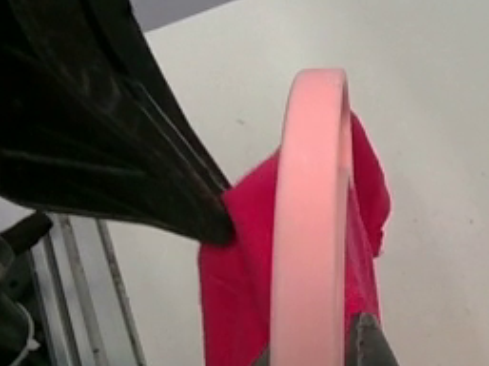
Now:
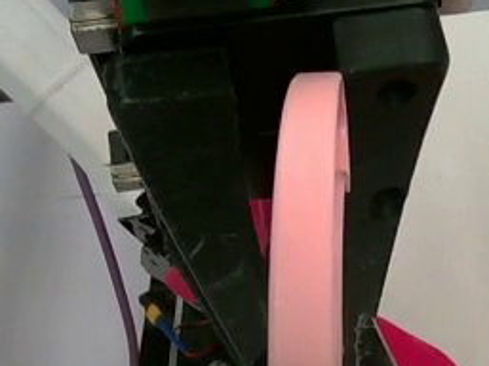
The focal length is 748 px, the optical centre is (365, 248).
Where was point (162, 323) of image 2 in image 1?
out of view
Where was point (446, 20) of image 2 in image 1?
[159, 31]
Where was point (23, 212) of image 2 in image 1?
out of view
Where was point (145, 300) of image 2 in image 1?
out of view
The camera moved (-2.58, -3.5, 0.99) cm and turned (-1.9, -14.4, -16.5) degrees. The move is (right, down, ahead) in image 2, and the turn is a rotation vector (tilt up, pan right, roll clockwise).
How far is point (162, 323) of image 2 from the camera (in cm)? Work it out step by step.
Match in image 1: out of view, so can't triangulate
Depth ≈ 56.9 cm
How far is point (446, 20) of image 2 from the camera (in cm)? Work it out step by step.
Match in image 1: (159, 31)
Lens distortion: small
Corrected for the turn = (159, 31) rotated by (1.9, 14.4, 16.5) degrees = (420, -12)
Parallax in y = -12 - 20 = -32 px
Pixels from centre = -12 - 248 = -260 px
Depth = (focal length * move down - pixels from centre * move ahead) / parallax = (748 * (-3.5) - (-260) * 0.99) / (-32) = (-2618 - (-257.4)) / (-32) = -2360.6 / (-32) = 73.8 cm
